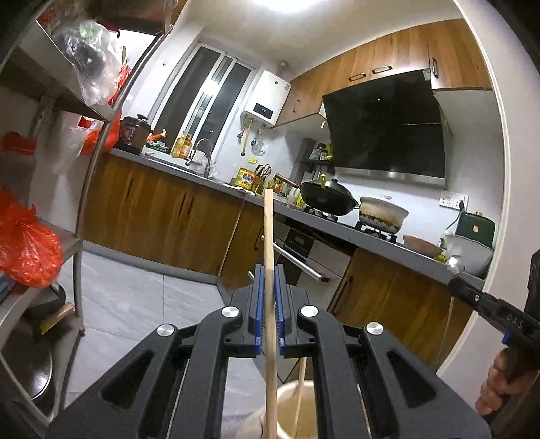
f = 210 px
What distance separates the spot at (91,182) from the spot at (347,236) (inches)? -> Approximately 33.6 inches
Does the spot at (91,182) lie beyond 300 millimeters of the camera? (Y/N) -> Y
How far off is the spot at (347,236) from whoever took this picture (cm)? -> Approximately 63.4 centimeters
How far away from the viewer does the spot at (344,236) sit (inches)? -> Approximately 25.4 inches
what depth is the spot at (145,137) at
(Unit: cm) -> Approximately 129.1 centimeters
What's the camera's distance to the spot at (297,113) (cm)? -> Approximately 160.4 centimeters
